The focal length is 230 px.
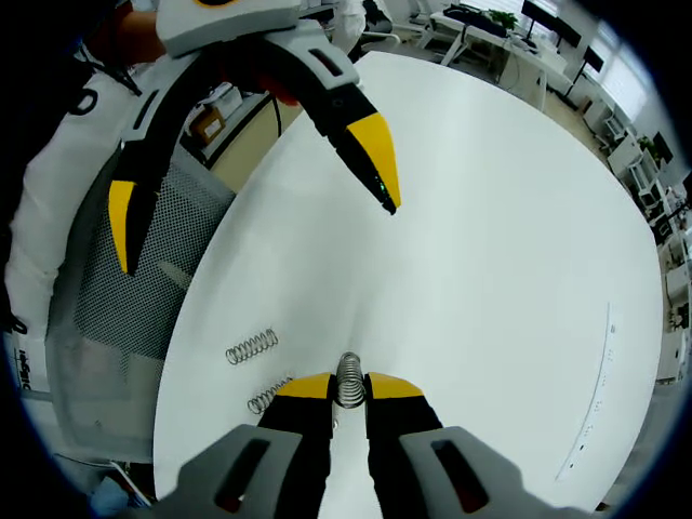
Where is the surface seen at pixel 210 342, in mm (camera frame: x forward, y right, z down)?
(192, -143, 76)

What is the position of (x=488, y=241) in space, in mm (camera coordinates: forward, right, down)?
(213, 149, -28)

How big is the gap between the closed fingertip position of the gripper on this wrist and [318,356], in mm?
71

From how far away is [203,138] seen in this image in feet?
3.414

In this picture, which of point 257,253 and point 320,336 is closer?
point 320,336

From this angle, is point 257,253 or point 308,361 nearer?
point 308,361

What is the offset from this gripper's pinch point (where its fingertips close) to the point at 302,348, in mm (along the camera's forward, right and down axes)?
(64, -47, 10)

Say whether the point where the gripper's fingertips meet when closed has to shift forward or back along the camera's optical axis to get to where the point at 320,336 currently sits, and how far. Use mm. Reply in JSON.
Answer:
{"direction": "forward", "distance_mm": 67}

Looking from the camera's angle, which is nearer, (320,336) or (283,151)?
(320,336)

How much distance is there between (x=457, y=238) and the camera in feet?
0.705

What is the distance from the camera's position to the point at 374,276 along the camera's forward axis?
0.678ft

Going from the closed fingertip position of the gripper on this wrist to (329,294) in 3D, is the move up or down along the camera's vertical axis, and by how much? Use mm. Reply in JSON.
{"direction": "up", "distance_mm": 38}

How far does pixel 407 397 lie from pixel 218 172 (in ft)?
5.296

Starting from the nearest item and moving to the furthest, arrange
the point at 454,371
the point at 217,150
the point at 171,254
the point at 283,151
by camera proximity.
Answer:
the point at 454,371 < the point at 171,254 < the point at 283,151 < the point at 217,150

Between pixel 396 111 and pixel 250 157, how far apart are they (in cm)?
130.8

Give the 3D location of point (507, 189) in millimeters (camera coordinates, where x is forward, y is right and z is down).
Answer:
(233, 205, -102)

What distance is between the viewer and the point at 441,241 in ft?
0.703

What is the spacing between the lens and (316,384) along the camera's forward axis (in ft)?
0.297

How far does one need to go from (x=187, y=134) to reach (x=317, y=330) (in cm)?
156.2

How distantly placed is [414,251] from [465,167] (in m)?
0.144

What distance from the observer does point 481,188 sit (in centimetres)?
23.3

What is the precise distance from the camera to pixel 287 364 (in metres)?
0.185

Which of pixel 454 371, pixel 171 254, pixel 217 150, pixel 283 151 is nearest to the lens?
pixel 454 371

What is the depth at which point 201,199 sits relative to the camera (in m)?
0.219

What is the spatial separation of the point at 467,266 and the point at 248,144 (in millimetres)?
1615

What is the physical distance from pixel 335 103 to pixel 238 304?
0.192 metres

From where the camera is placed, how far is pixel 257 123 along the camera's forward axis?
1.369 m
